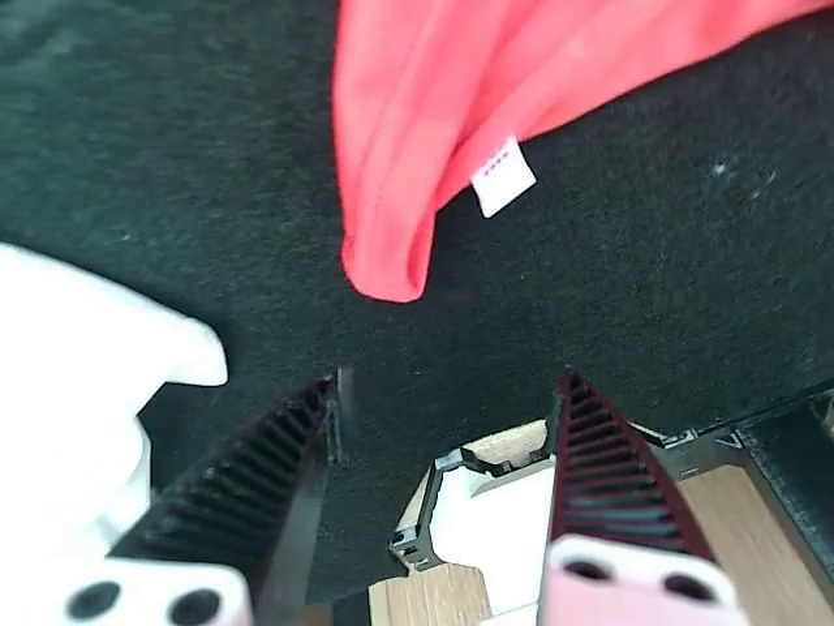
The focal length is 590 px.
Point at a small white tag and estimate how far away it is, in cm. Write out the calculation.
Pixel: (501, 176)
Endpoints: (477, 193), (525, 157)
Span in pixels = √((525 - 477)² + (193 - 157)²) = 60 px
Physical span ≈ 1.6 cm
Depth = focal length · physical span / span in pixels = 590 · 1.6 / 60 = 15.7 cm
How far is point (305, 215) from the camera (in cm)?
17.0
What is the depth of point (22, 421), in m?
0.199
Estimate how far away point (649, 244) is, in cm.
19.0
